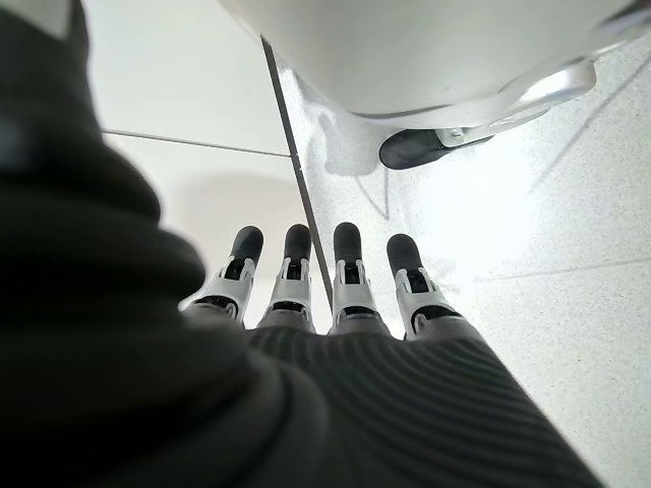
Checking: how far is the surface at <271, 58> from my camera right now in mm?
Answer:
The surface at <271, 58> sits about 524 millimetres away.
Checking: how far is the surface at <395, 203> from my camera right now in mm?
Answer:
The surface at <395, 203> sits about 548 millimetres away.
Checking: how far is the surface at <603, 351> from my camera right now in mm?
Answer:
The surface at <603, 351> sits about 471 millimetres away.
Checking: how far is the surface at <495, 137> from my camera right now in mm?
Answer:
The surface at <495, 137> sits about 475 millimetres away.
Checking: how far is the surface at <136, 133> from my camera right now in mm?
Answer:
The surface at <136, 133> sits about 257 millimetres away.
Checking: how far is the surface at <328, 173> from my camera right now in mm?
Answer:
The surface at <328, 173> sits about 578 millimetres away.
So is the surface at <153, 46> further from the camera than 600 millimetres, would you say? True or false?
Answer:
false
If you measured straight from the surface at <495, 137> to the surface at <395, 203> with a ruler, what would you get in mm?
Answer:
My estimate is 179 millimetres.
